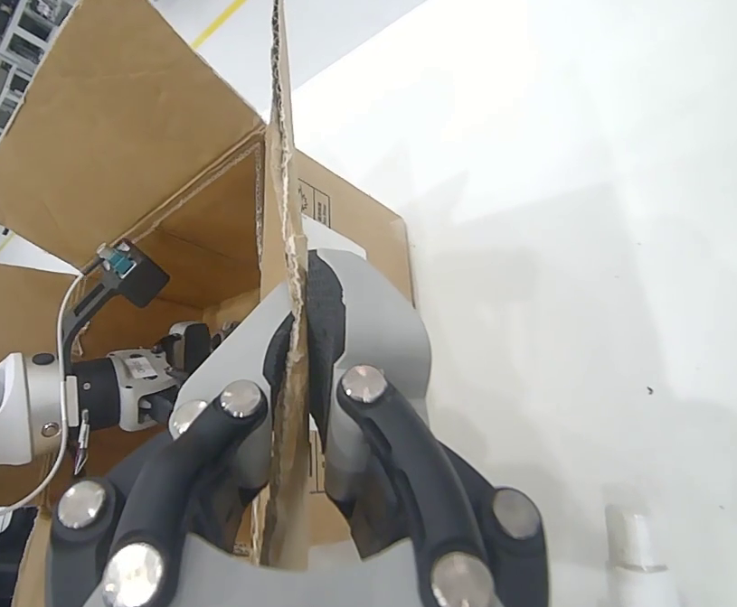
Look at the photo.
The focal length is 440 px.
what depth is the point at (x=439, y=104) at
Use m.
0.391 metres.
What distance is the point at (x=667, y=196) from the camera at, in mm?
272 millimetres.
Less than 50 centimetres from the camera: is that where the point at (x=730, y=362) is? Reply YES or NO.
YES.
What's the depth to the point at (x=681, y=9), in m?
0.287 metres.
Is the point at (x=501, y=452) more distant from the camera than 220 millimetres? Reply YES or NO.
YES.
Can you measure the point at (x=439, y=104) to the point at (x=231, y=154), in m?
0.214 metres.
